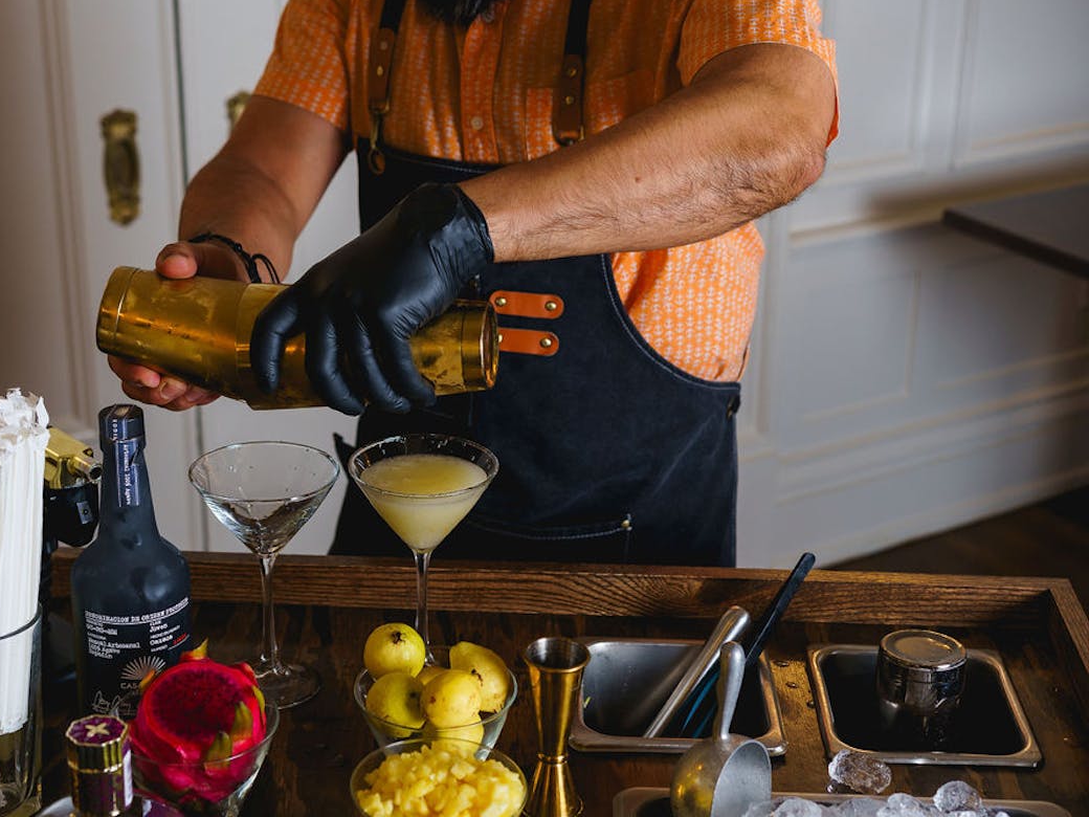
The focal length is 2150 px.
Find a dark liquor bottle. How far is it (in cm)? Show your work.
Position in the image: (126, 579)
Opposite edges: (126, 718), (130, 403)
Span in pixels = √((130 − 126)² + (718 − 403)²) = 315 px
Physical span ≈ 20.9 cm
Depth = focal length × physical span ÷ span in pixels = 2150 × 20.9 ÷ 315 = 142.7 cm
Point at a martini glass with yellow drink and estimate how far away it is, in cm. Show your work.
Position in the image: (423, 493)
Opposite edges: (423, 433), (425, 648)
Span in pixels = √((425 − 423)² + (648 − 433)²) = 215 px
Physical span ≈ 15.5 cm
Depth = focal length × physical span ÷ span in pixels = 2150 × 15.5 ÷ 215 = 155.0 cm
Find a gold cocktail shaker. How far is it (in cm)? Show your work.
Position in the image: (223, 338)
Opposite edges: (98, 319), (494, 361)
Span in pixels = √((494 − 98)² + (361 − 319)²) = 398 px
Physical span ≈ 27.6 cm
Depth = focal length × physical span ÷ span in pixels = 2150 × 27.6 ÷ 398 = 149.1 cm
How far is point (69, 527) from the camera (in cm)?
151.0
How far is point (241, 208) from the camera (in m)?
1.86
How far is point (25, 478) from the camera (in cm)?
134.0
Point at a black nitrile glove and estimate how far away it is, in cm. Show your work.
Position in the image: (377, 304)
Opposite edges: (271, 392), (472, 203)
Span in pixels = √((472 − 271)² + (392 − 203)²) = 276 px
Physical span ≈ 18.6 cm
Depth = focal length × physical span ÷ span in pixels = 2150 × 18.6 ÷ 276 = 144.9 cm
